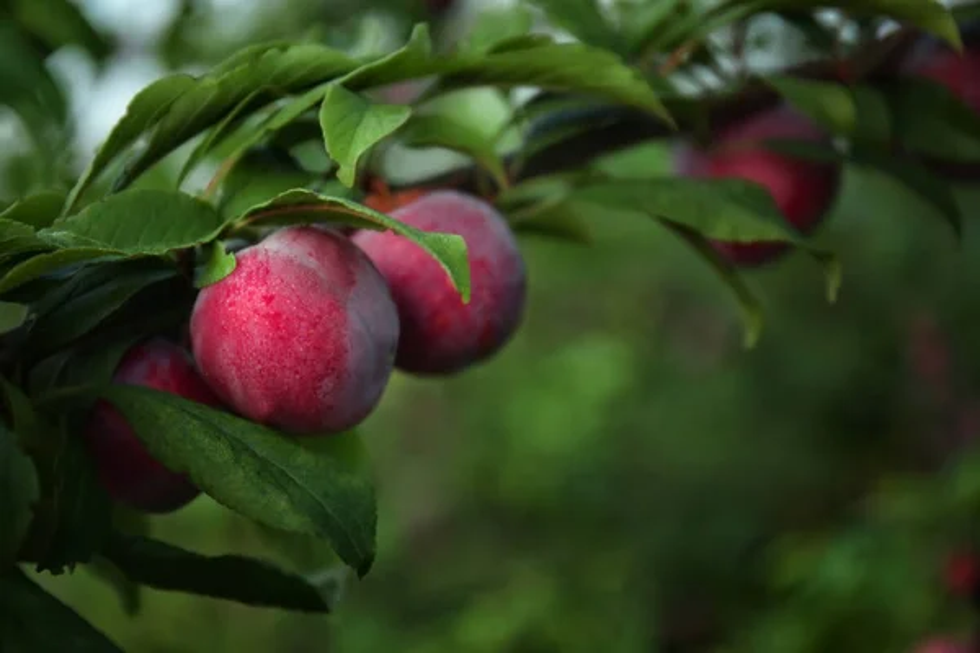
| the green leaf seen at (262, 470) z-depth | 44 centimeters |
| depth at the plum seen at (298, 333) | 47 centimeters |
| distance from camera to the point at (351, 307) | 47 centimeters |
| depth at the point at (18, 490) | 45 centimeters |
